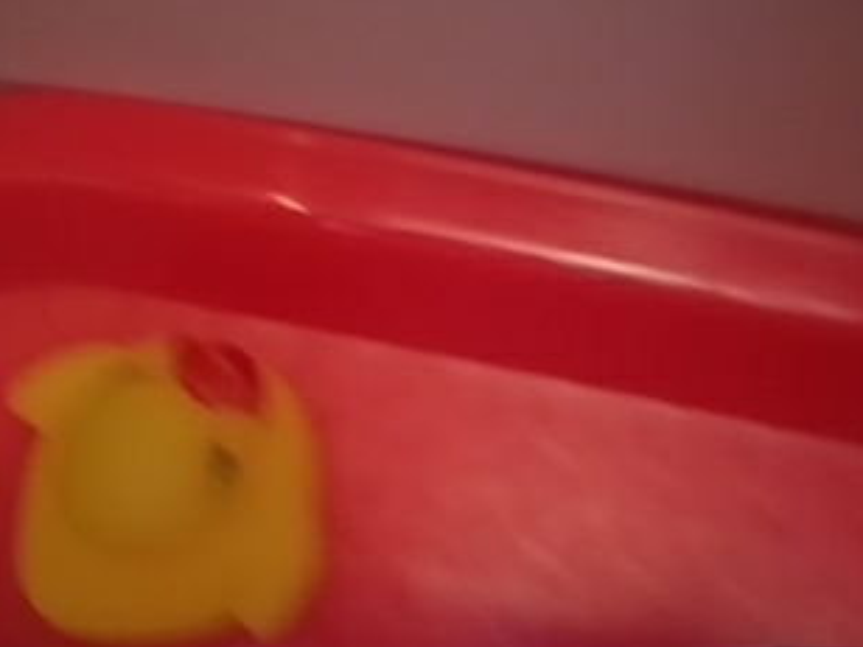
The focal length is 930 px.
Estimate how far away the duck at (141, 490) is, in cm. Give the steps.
Physical size ≈ 3.7 cm
Endpoints: (21, 495), (318, 485)
Size in the image = sqrt((318 - 21)^2 + (495 - 485)^2) = 297 px
Depth = focal length * physical size / size in the image = 930 * 3.7 / 297 = 11.6 cm
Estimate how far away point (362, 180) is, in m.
0.110
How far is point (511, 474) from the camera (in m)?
0.116
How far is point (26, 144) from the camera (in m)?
0.115
